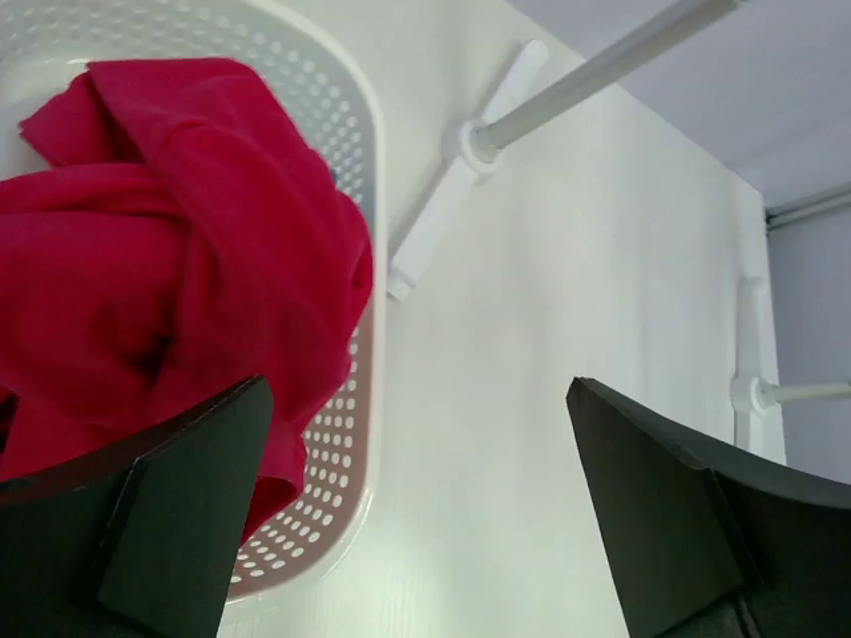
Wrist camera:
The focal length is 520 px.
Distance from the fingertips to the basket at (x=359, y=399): 17.3 cm.
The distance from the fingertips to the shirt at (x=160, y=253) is 9.9 cm.
